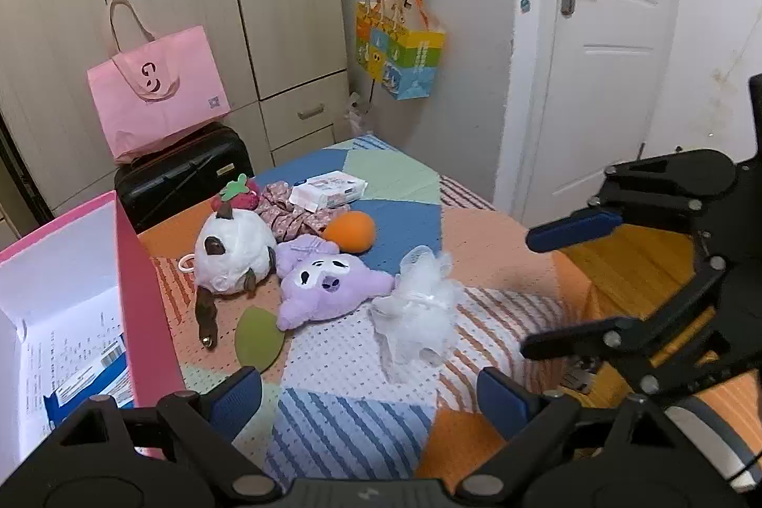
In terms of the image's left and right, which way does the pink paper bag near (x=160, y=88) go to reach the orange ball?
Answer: right
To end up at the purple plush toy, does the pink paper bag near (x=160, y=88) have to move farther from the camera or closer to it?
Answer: closer
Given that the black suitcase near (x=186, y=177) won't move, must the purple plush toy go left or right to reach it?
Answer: left
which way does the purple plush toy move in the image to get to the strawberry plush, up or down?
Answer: up
